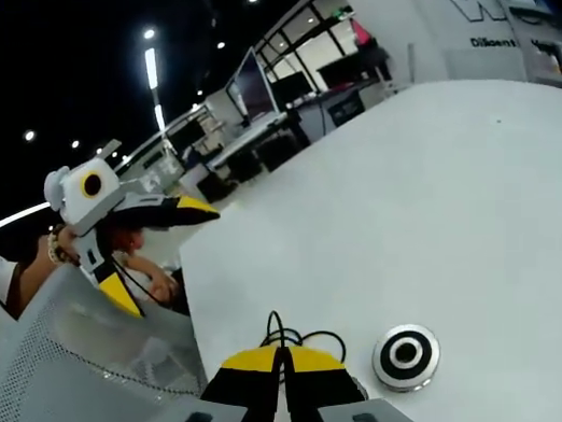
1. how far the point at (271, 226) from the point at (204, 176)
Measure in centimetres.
358.9 cm.
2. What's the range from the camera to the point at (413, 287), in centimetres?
14.7 cm.
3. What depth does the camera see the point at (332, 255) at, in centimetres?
22.7 cm.
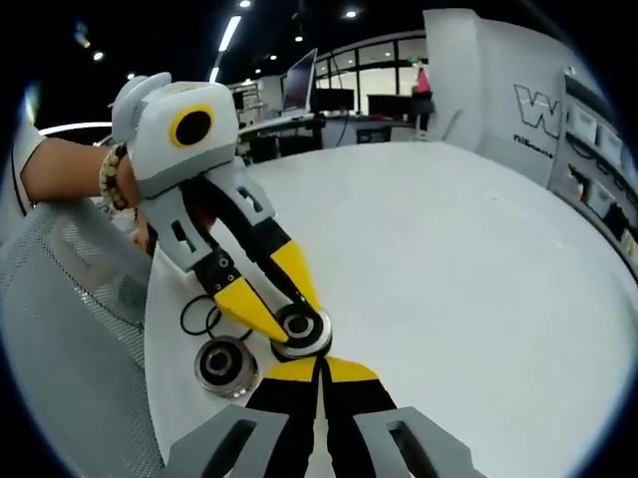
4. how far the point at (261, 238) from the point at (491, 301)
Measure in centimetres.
20.5 cm.
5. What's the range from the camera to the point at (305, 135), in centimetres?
241.5 cm.
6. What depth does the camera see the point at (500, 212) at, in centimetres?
27.4 cm.
